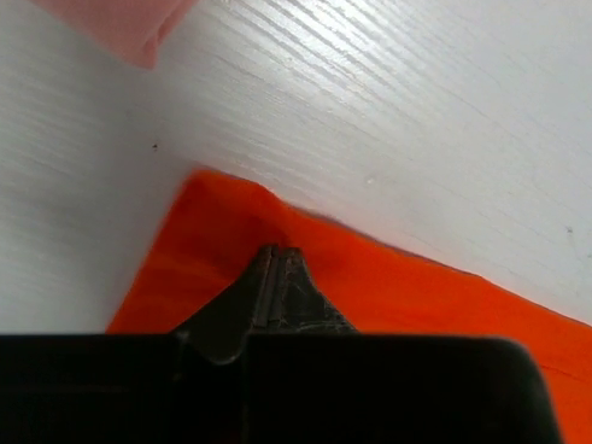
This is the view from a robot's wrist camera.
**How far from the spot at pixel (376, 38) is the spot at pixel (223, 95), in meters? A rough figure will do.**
0.05 m.

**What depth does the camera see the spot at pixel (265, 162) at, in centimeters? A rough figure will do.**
15 cm.

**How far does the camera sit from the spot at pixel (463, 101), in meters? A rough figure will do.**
0.15 m.

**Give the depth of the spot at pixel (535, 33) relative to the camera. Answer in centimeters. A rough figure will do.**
15 cm.

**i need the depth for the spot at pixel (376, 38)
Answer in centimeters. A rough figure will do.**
14 cm.

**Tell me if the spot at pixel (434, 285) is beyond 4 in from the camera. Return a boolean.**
True

